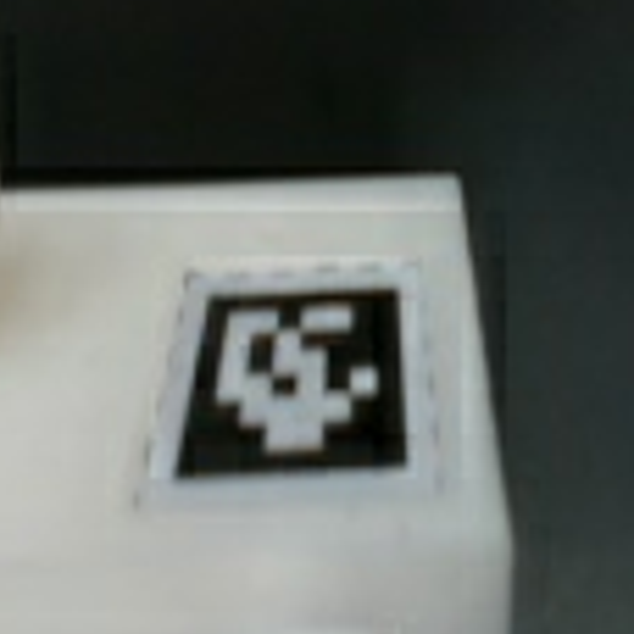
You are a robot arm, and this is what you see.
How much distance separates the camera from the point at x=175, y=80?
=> Depth: 12.8 centimetres.
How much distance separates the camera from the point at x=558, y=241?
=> Depth: 12.4 centimetres.
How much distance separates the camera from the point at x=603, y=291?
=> Depth: 12.4 centimetres.
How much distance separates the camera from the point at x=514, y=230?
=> Depth: 12.4 centimetres.
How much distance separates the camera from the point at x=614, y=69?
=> Depth: 11.8 centimetres.
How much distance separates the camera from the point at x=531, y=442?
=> Depth: 13.0 centimetres.
